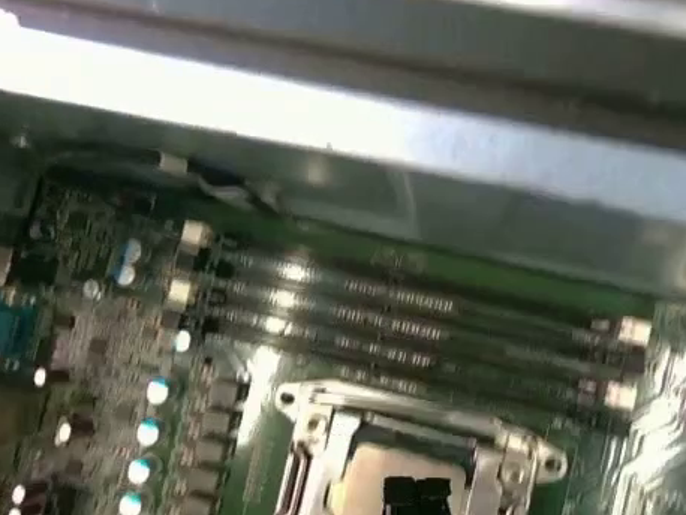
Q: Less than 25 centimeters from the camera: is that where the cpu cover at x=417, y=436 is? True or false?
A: True.
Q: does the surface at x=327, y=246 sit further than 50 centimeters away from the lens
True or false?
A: False.
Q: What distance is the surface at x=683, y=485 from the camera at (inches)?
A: Its depth is about 7.4 inches.
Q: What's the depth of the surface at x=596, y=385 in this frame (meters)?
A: I'd estimate 0.186 meters.
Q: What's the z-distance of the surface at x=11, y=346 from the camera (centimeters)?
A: About 22.5 centimeters.
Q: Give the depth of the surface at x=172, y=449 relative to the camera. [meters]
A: Close to 0.216 meters.
